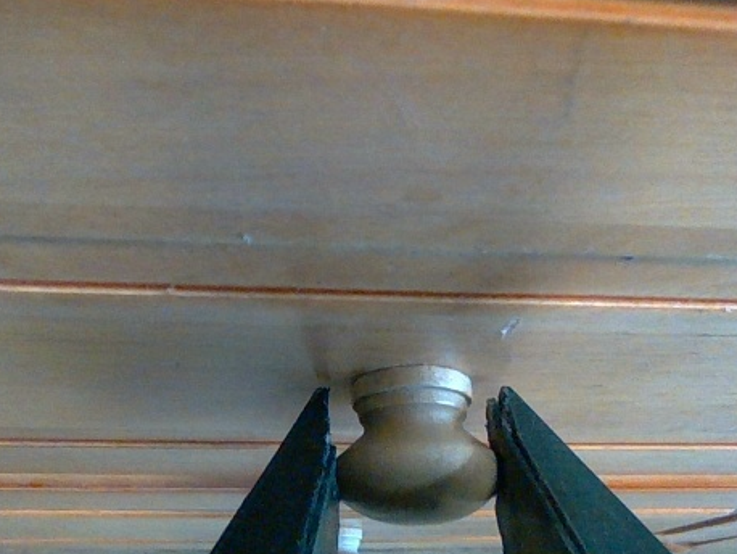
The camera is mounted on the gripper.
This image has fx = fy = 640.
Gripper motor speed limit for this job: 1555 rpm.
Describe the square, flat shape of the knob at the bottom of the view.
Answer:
The knob is not square and flat; it is rounded and bulbous with a narrower neck.
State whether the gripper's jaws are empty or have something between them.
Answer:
Something between them
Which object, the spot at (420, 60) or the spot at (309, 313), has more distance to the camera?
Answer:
spot at (309, 313)
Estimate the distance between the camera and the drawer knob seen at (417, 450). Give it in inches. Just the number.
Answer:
3.3
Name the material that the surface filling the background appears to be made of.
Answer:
Wood
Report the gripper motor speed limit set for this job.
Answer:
1555 rpm
